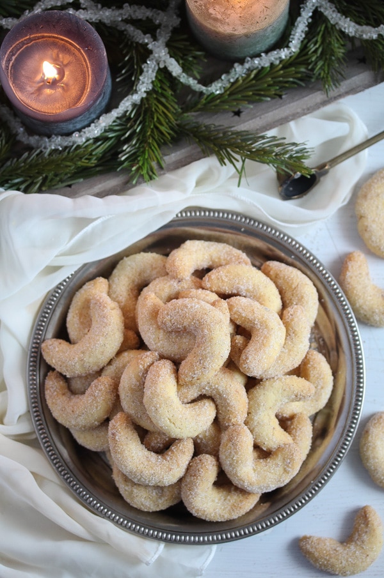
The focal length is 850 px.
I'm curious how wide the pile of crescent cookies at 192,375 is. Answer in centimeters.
Around 19.7 centimeters across.
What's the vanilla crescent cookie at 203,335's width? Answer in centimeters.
It measures about 4.2 centimeters.
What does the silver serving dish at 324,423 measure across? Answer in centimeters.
I'd put it at 25.0 centimeters.
